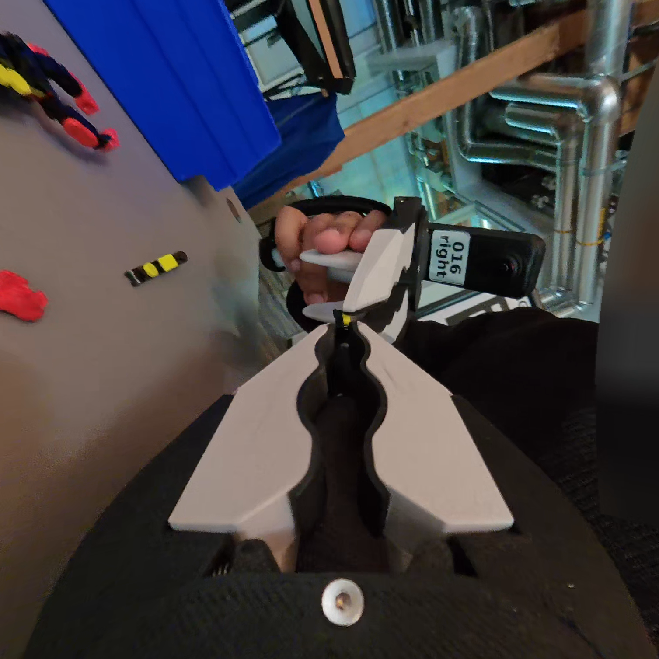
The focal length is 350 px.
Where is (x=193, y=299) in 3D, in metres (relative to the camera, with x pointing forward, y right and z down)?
(0.262, -0.096, -0.019)

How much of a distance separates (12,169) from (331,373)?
0.28m

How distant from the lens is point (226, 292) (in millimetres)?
331

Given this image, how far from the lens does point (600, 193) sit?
237.7cm

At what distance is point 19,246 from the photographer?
144 millimetres

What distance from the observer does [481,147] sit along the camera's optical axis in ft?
11.94

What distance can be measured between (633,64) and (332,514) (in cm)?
357.9

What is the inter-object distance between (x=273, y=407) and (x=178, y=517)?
0.03 metres

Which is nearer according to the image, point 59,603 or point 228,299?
point 59,603

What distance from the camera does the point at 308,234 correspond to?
0.816 ft

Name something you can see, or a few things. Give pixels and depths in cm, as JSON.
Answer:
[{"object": "short black-and-yellow bar", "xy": [156, 267], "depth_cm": 21.9}]

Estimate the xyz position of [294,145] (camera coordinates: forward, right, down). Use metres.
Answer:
(1.857, -0.158, -0.894)

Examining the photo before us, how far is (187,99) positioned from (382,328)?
253mm

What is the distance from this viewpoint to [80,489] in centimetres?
11.7

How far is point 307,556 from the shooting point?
0.607 feet

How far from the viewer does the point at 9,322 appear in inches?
4.87

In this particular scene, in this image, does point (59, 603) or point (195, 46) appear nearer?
point (59, 603)

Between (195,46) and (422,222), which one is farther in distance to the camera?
(195,46)
